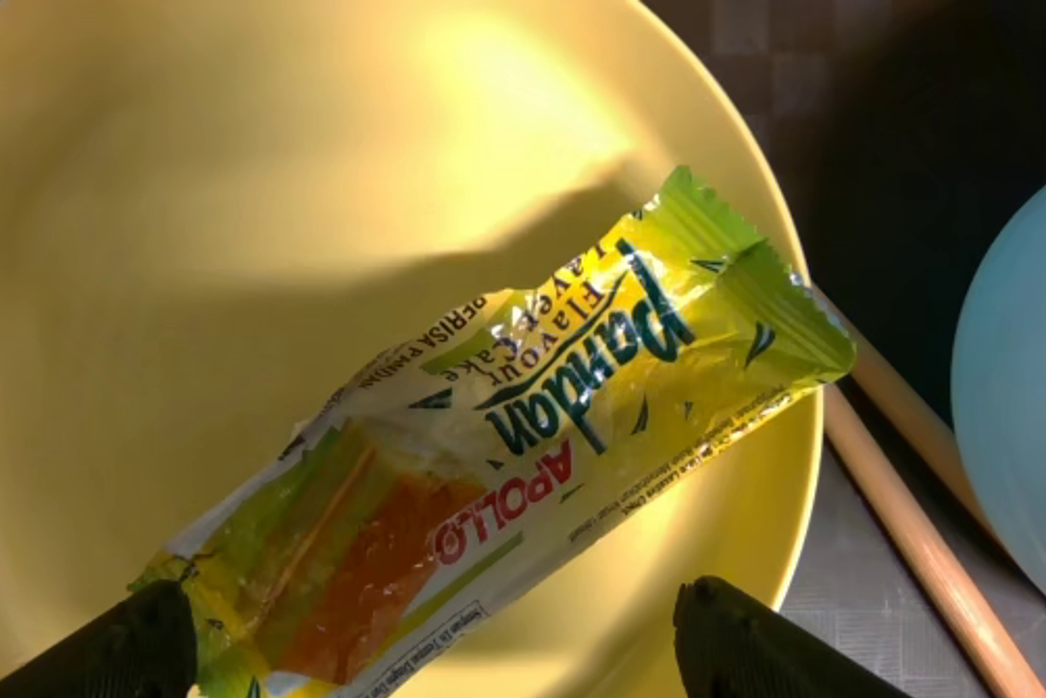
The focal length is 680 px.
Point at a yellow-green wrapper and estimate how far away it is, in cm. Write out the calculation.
Pixel: (538, 413)
Opposite edges: (200, 661), (769, 250)
Size in pixels = √((769 − 200)² + (661 − 250)²) = 702 px
Physical size ≈ 11.1 cm
Distance = focal length × physical size ÷ size in pixels = 680 × 11.1 ÷ 702 = 10.8 cm
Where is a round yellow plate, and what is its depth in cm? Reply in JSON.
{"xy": [196, 188], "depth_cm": 14.4}
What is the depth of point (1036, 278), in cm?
11.0
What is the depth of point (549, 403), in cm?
11.0
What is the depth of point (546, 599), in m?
0.138
